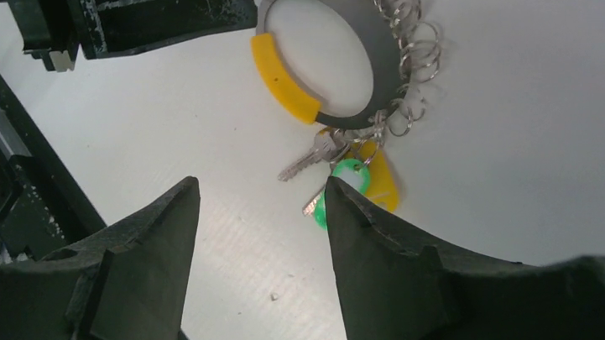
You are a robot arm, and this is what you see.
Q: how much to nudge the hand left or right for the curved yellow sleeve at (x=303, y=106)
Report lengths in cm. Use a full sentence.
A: With respect to the gripper tips, the lateral displacement of the curved yellow sleeve at (x=303, y=106) is 2.8 cm right.
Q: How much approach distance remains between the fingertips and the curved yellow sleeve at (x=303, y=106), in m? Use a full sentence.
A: The curved yellow sleeve at (x=303, y=106) lies ahead of the gripper tips, along the gripper axis, by 0.091 m.
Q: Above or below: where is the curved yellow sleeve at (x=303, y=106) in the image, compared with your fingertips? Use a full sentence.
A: The curved yellow sleeve at (x=303, y=106) appears above the fingertips in the image.
